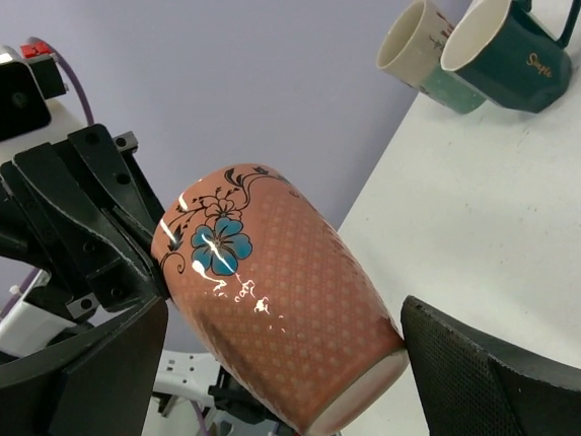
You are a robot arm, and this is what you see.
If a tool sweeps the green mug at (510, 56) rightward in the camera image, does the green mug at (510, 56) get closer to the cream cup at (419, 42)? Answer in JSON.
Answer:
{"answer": "no"}
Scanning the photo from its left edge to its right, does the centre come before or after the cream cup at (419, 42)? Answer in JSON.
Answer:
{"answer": "before"}
